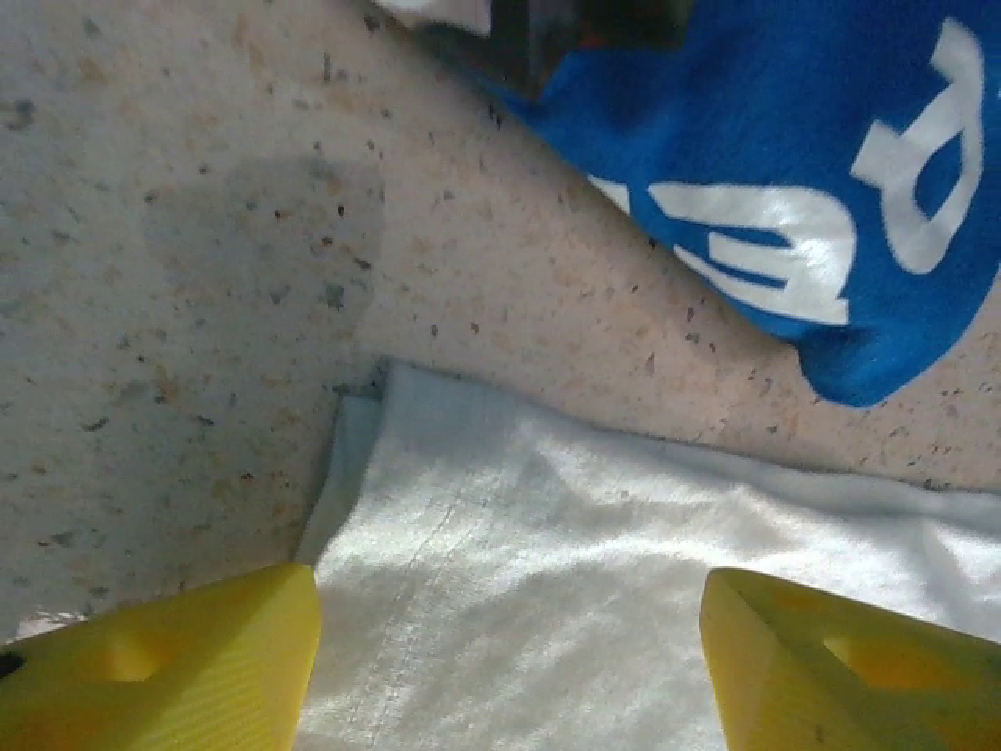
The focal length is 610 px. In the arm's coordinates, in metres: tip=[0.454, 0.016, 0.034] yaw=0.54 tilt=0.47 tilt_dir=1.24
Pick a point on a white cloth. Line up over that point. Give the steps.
White cloth: at (516, 610)
Spot straight below the gripper: (468, 542)
Offset right in the picture ≈ 0.010 m
Offset up in the picture ≈ -0.016 m
Picture right, in the arm's axes = (cos(yaw), sin(yaw)) = (cos(0.54), sin(0.54)) = (0.858, 0.514)
Picture up, in the arm's axes = (-sin(yaw), cos(yaw)) = (-0.514, 0.858)
Move = offset right · picture right + offset up · picture up = 0.010 · (0.858, 0.514) + (-0.016) · (-0.514, 0.858) = (0.017, -0.009) m
New position = tip + move = (0.454, 0.016) + (0.017, -0.009) = (0.471, 0.007) m
Distance to move = √(0.017² + (-0.009)²) = 0.019 m
Lined up before moving (within 0.02 m)? 0.019 < 0.02, so yes
